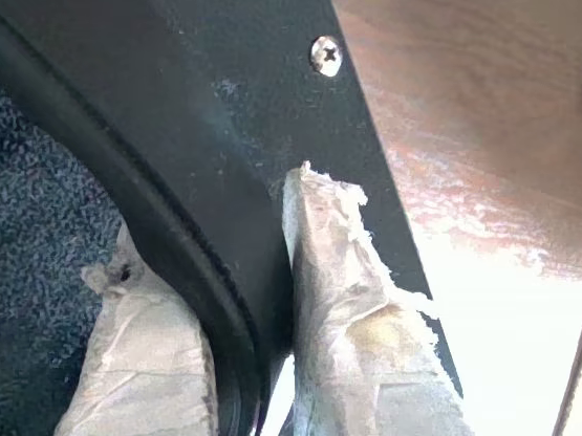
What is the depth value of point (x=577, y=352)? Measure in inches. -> 32.6
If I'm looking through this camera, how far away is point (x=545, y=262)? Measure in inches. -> 29.5
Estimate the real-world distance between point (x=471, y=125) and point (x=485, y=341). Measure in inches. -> 8.5
